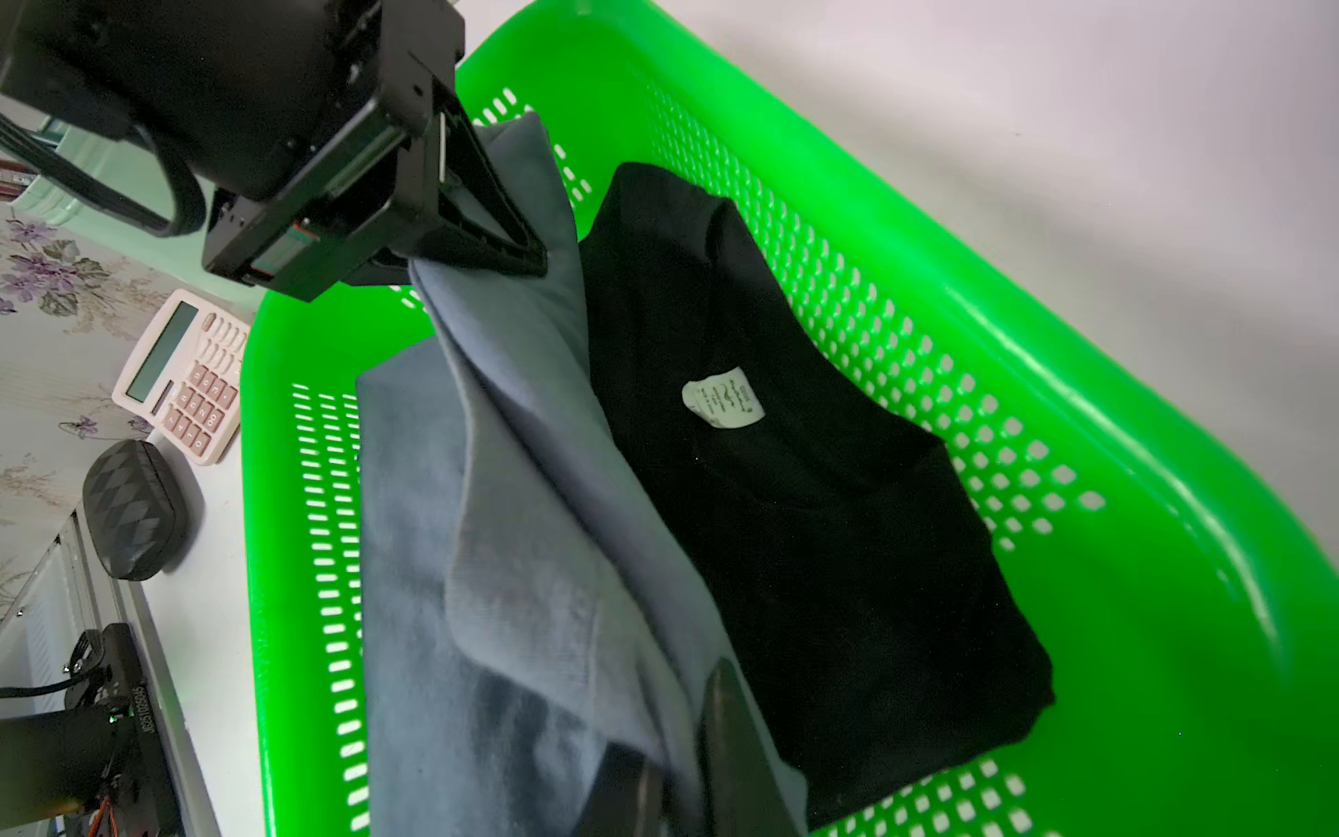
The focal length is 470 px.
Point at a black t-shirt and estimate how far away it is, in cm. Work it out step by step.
Pixel: (816, 510)
Opposite edges: (636, 164), (945, 766)
Apparent size = √((945 − 636)² + (766 − 164)²) = 677 px
True size ≈ 28.5 cm
Distance = focal length × true size ÷ apparent size = 470 × 28.5 ÷ 677 = 19.8 cm
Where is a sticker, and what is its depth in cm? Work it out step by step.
Pixel: (722, 399)
Opposite edges: (693, 411), (753, 392)
Apparent size = √((753 − 693)² + (411 − 392)²) = 63 px
True size ≈ 2.9 cm
Distance = focal length × true size ÷ apparent size = 470 × 2.9 ÷ 63 = 21.6 cm
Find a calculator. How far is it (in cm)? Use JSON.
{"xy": [178, 385], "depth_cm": 44.1}
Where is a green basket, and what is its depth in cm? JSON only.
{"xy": [1174, 585], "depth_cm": 11.0}
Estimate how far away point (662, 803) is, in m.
0.07
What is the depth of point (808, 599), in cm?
18.0
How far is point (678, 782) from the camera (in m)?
0.07
